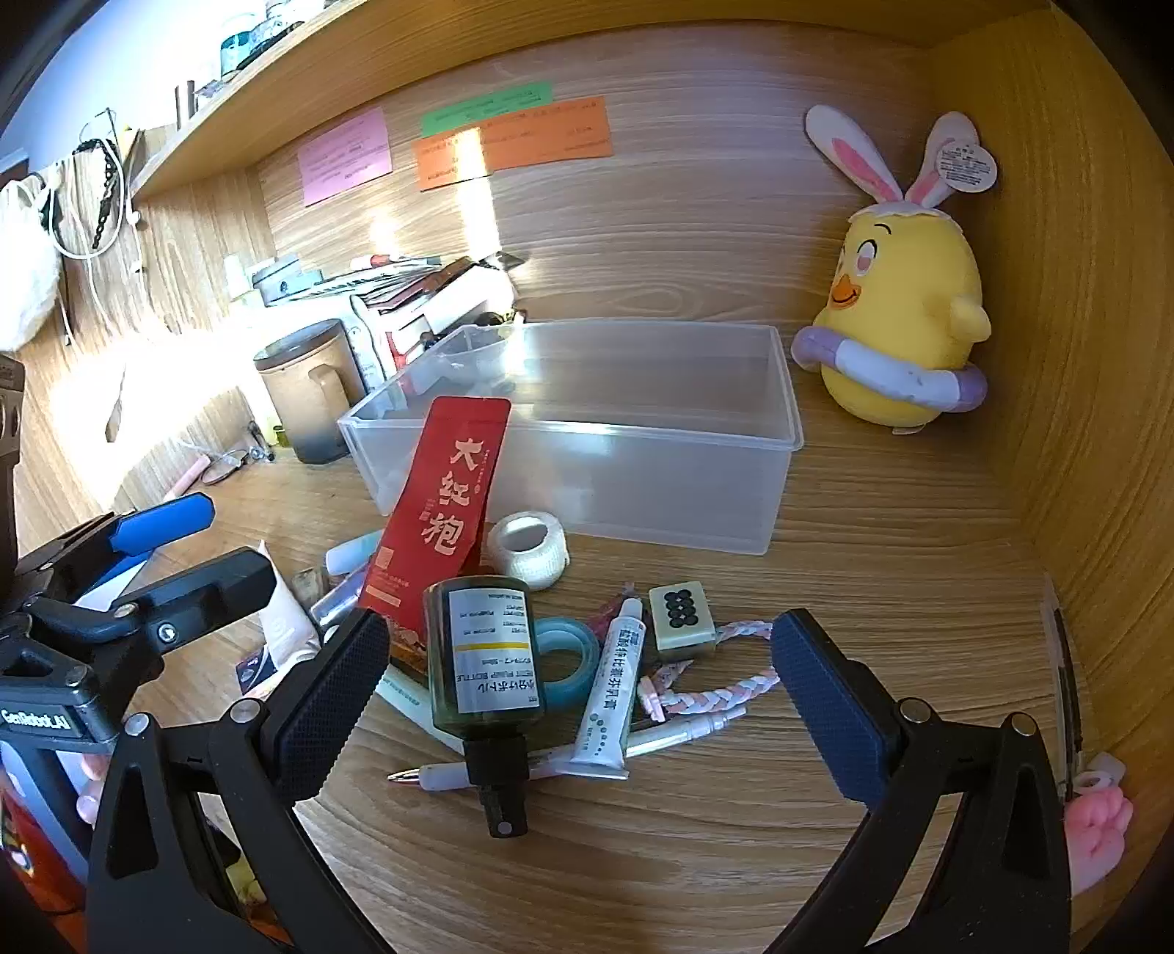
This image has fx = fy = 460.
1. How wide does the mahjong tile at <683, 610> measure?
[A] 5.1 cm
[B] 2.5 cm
[B] 2.5 cm
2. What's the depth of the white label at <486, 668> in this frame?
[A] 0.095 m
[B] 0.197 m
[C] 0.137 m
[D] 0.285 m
[C] 0.137 m
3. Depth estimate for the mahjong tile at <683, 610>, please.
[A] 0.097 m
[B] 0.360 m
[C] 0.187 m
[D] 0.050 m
[C] 0.187 m
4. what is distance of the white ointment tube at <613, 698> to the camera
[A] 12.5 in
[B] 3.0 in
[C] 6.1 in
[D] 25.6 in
[C] 6.1 in
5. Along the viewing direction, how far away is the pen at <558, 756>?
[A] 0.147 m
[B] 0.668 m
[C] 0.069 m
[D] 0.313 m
[A] 0.147 m
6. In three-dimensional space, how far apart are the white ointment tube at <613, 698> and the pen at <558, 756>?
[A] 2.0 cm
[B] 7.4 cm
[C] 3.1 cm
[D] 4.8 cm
[C] 3.1 cm
